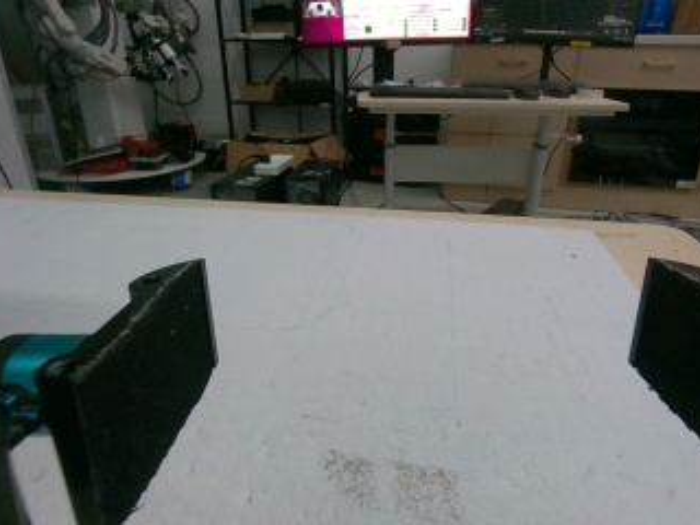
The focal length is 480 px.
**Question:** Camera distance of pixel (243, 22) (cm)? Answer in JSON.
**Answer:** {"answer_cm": 325.4}

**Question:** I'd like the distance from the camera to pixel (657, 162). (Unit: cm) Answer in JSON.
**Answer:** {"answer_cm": 235.7}

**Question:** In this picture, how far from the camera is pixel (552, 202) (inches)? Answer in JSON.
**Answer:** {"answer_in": 100.8}

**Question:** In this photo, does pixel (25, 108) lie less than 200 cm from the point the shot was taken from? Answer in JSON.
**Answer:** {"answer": false}

